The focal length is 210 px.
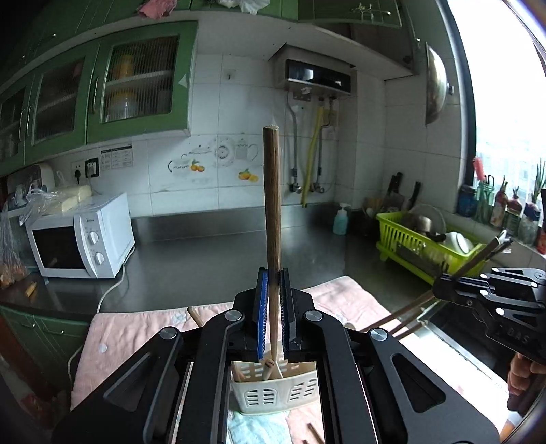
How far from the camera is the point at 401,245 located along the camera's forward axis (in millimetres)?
654

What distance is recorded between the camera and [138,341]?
0.347 m

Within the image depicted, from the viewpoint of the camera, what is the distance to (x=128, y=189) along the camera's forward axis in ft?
2.629

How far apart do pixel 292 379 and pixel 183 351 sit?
0.207 m

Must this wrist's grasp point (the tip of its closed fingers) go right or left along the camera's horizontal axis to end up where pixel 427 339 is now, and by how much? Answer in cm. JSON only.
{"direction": "right", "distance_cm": 39.6}

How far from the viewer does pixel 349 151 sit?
3.355 feet

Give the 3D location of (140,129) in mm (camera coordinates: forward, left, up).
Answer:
(501, 409, 278)

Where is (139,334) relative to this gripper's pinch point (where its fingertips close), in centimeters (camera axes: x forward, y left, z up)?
(23.6, 32.0, -23.4)

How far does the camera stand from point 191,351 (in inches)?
2.59

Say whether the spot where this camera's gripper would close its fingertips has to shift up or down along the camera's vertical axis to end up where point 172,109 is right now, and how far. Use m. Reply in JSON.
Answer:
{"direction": "up", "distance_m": 0.370}

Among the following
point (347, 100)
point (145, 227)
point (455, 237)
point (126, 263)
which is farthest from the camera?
point (347, 100)

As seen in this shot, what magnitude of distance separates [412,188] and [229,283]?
3.154 feet

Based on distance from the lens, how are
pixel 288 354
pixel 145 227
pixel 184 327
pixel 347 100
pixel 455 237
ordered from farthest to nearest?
pixel 347 100 > pixel 145 227 > pixel 455 237 > pixel 184 327 > pixel 288 354

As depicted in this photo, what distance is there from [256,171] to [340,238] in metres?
0.532

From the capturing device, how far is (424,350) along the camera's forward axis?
1.079ft

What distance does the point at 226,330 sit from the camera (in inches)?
2.78

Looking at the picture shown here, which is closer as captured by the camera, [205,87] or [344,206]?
[205,87]

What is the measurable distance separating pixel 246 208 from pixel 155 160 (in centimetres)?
50.1

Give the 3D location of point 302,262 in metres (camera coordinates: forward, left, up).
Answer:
(0.783, -0.102, -0.155)

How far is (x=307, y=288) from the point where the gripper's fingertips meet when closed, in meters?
0.508

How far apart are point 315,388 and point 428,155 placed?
1044 millimetres

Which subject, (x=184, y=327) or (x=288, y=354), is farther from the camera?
(x=184, y=327)

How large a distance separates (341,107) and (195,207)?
94.1cm

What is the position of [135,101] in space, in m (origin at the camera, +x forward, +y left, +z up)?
(0.551, 0.513, 0.438)

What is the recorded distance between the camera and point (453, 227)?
69.8 cm

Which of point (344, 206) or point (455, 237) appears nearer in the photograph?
point (455, 237)

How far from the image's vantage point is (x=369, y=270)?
2.361 ft
